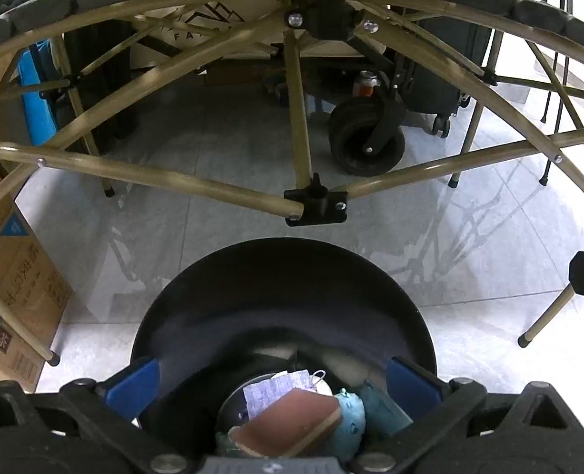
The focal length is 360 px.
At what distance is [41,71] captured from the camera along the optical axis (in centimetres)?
62.9

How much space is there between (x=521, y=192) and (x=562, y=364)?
0.505 m

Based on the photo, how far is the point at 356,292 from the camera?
1.003 feet

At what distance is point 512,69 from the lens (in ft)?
3.691

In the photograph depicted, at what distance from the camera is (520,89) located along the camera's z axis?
1264 millimetres

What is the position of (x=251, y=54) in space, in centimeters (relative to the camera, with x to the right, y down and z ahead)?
(-7.9, -37.6, 66.0)

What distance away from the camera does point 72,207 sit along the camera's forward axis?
0.739 metres

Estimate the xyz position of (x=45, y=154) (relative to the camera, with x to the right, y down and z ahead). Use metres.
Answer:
(-0.173, -0.064, 0.205)

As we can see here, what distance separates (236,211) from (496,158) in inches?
21.67

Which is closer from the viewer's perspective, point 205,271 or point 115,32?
point 205,271

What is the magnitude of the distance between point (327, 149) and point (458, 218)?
0.363 m

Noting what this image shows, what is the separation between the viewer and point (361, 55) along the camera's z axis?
67.3cm

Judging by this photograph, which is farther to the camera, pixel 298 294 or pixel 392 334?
pixel 298 294

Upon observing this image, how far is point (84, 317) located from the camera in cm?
54.5

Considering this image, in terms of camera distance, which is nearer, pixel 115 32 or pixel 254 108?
pixel 115 32

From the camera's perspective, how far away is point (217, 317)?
0.322 m

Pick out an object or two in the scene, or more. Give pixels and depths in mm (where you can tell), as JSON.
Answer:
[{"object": "pale paper slip", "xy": [277, 392], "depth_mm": 407}, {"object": "light blue wrapper", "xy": [351, 413]}, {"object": "black trash bin", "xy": [284, 287], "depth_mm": 330}]

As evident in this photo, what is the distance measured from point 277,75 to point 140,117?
464mm
